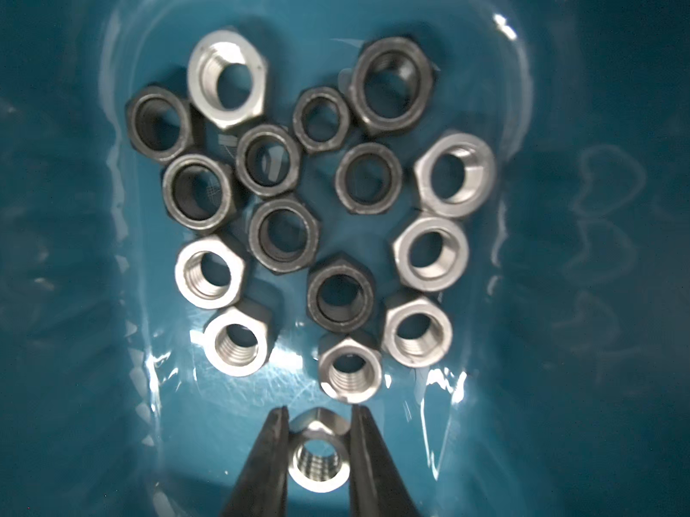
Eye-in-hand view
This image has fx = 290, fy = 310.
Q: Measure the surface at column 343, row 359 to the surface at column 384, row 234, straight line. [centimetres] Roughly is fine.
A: 5 centimetres
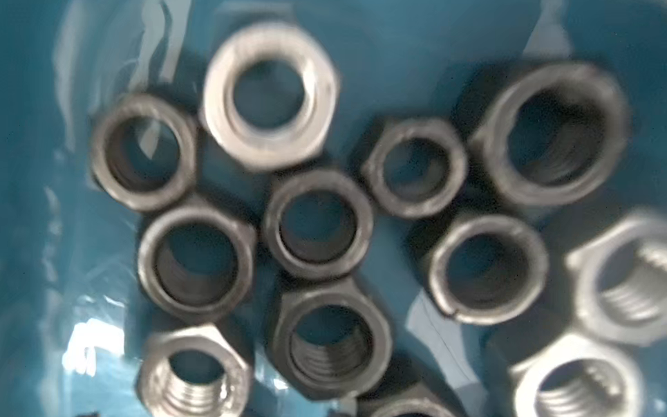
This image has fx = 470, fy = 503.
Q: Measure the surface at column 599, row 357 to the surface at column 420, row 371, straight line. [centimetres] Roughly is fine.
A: 3 centimetres
